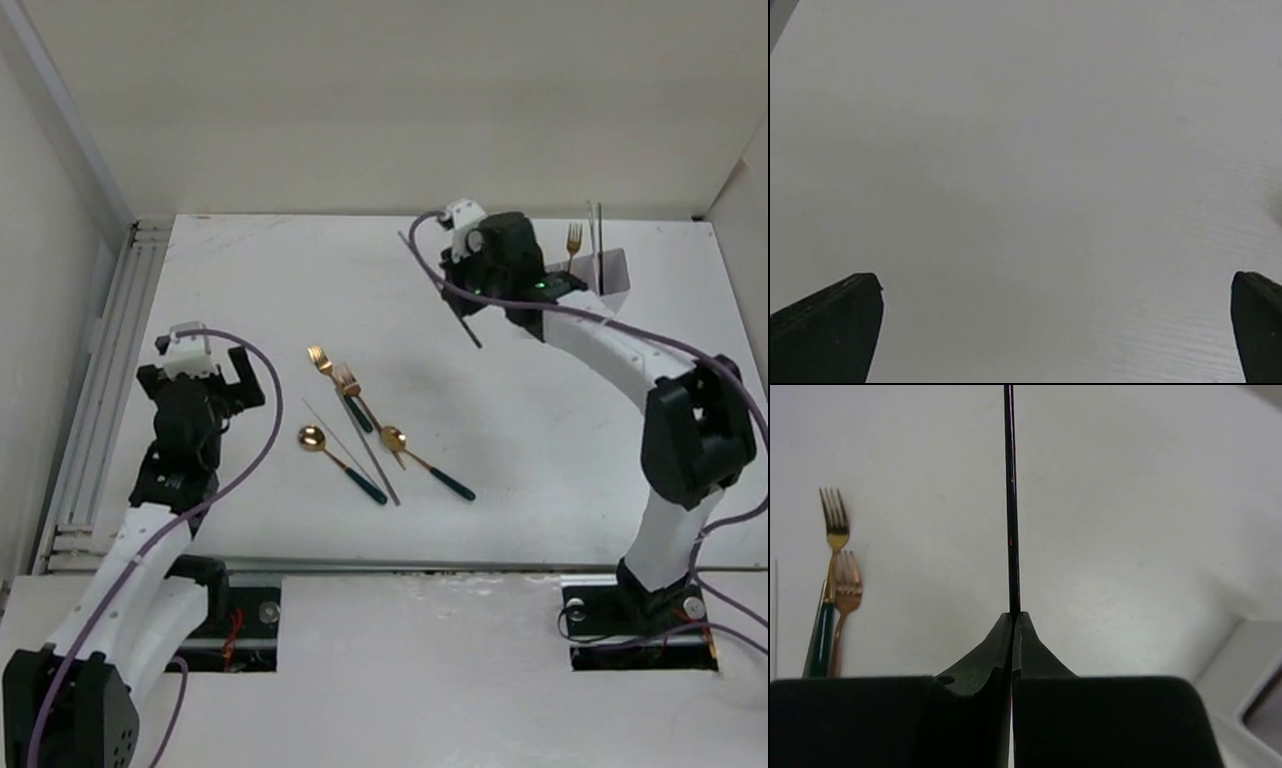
Prompt: Work out which of the spot at pixel <1047, 124> and the spot at pixel <1107, 370> is closer to the camera.
Response: the spot at pixel <1107, 370>

Prompt: Compare the spot at pixel <1196, 347> with the spot at pixel <1060, 166>: which one is closer to the camera?
Response: the spot at pixel <1196, 347>

Prompt: What's the range from the camera to the spot at pixel <994, 295>?
Response: 29.9 cm

Prompt: What distance is there between the spot at pixel <1047, 124> and the spot at pixel <1060, 166>?
Response: 2.9 cm

